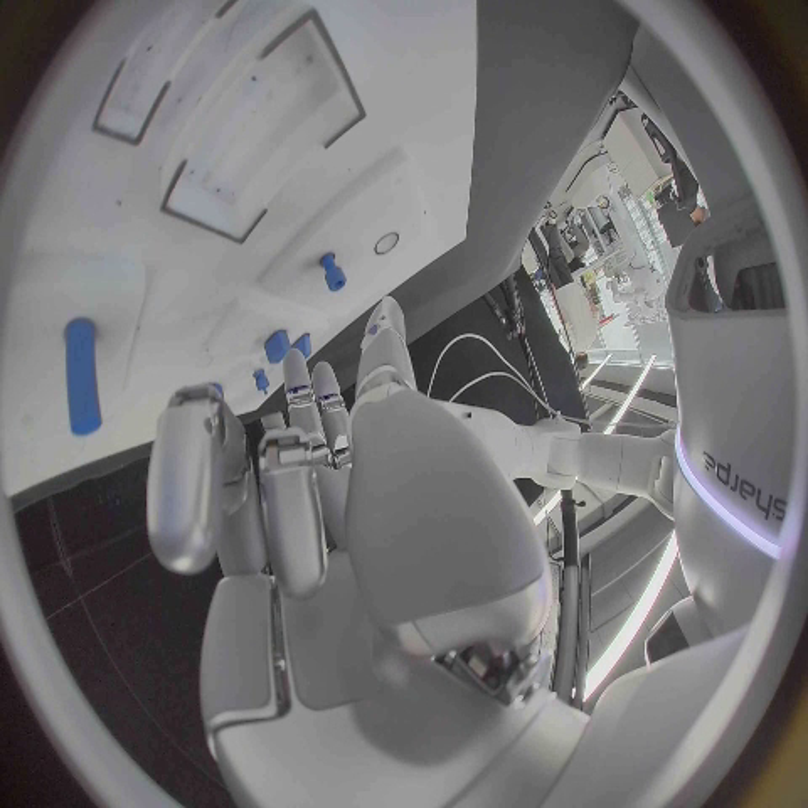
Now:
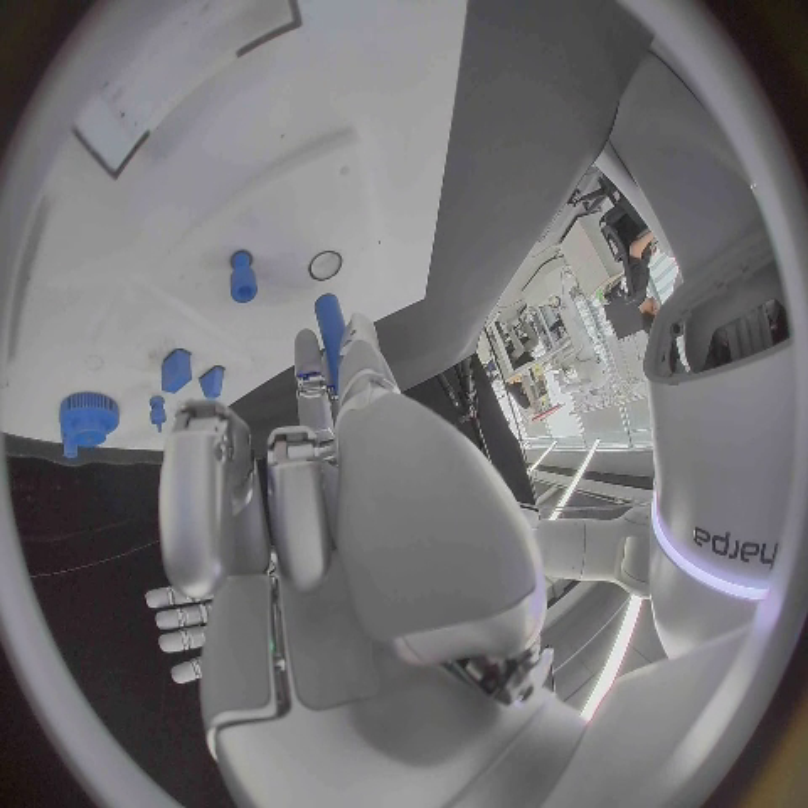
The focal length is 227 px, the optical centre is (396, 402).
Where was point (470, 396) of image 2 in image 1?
[516, 313]
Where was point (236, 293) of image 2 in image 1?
[333, 288]
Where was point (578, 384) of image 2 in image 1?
[632, 294]
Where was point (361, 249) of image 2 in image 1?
[412, 224]
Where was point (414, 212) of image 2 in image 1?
[451, 187]
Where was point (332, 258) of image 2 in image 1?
[391, 237]
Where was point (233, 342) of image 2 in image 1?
[317, 313]
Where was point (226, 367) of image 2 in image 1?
[311, 333]
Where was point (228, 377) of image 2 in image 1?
[313, 339]
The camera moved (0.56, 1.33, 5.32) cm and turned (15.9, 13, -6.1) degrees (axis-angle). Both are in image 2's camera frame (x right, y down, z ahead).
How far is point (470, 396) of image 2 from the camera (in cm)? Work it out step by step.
Match in image 1: (516, 313)
Lens distortion: too large to triangulate
Estimated depth ≈ 72.6 cm
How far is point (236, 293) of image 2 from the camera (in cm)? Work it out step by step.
Match in image 1: (333, 288)
Lens distortion: too large to triangulate
Estimated depth ≈ 8.6 cm
